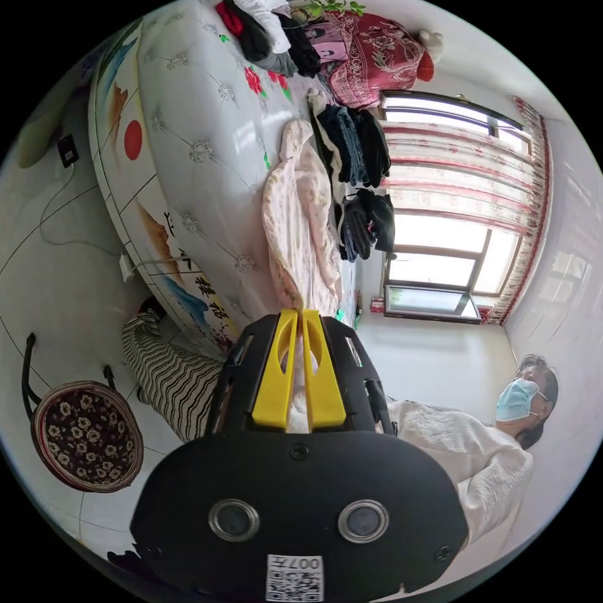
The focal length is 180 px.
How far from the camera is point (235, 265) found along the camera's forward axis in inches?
12.47

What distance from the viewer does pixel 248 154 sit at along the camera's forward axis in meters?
0.264

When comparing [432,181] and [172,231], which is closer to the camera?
[172,231]

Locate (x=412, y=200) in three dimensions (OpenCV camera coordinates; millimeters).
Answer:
(1265, -1170, 1714)

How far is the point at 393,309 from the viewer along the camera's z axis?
2607 mm

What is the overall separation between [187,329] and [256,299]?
512 mm

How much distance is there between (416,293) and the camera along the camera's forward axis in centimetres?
271.4

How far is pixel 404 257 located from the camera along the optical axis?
2547mm

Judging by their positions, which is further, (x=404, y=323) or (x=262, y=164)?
(x=404, y=323)

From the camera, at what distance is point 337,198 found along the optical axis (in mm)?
949

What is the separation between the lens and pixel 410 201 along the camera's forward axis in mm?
1737

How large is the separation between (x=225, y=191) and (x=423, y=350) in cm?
295.9

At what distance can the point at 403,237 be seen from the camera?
2326 mm

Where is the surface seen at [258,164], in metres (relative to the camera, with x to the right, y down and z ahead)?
(-0.083, -0.269, 0.298)

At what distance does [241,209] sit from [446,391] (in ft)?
9.356

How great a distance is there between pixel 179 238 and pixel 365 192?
1.071 metres

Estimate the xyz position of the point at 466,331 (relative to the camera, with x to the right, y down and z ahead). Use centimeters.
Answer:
(270.0, 46.4, 225.7)

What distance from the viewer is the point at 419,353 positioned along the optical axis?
7.540ft

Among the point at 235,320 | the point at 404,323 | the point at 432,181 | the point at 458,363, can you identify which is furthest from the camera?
the point at 404,323

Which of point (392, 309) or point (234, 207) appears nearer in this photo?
point (234, 207)

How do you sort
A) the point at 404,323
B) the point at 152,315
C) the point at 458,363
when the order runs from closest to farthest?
the point at 152,315
the point at 458,363
the point at 404,323

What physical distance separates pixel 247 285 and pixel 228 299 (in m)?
0.083

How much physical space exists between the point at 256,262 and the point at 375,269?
8.208ft
